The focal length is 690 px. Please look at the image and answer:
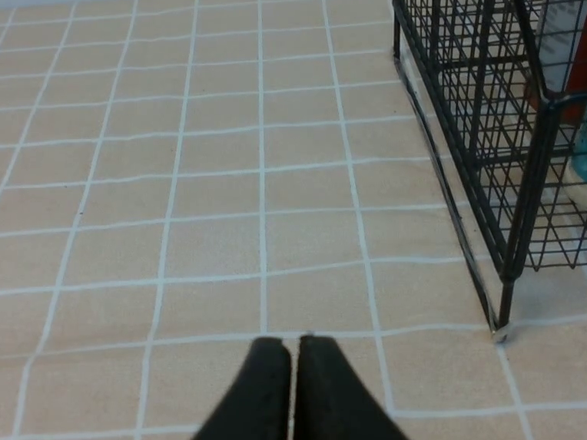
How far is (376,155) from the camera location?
0.382 m

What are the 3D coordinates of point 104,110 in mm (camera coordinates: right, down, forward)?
(-119, -68, 432)

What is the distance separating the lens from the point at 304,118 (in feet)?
1.353

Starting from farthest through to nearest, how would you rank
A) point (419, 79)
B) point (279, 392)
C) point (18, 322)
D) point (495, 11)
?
point (419, 79), point (18, 322), point (495, 11), point (279, 392)

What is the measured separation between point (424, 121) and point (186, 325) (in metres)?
0.188

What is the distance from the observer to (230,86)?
0.444 metres

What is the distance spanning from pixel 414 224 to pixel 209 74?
0.192 meters

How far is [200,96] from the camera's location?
437 mm

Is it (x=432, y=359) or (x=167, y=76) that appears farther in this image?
(x=167, y=76)

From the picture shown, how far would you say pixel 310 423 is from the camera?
3.57 inches

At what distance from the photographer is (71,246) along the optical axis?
342 millimetres

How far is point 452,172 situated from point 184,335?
16.5cm

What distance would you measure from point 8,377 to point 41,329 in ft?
0.085

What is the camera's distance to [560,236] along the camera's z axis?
32.5 cm

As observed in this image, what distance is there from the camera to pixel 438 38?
34.1 centimetres

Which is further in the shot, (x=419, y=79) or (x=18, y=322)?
(x=419, y=79)

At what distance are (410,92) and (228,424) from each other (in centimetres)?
36.1

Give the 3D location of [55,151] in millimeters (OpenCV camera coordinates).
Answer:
(-139, -40, 403)

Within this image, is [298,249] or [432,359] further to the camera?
[298,249]

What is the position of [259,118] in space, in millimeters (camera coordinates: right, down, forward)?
(-21, -61, 415)

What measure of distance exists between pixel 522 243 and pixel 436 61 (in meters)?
0.142

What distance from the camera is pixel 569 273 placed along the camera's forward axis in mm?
309

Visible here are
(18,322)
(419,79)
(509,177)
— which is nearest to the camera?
(18,322)
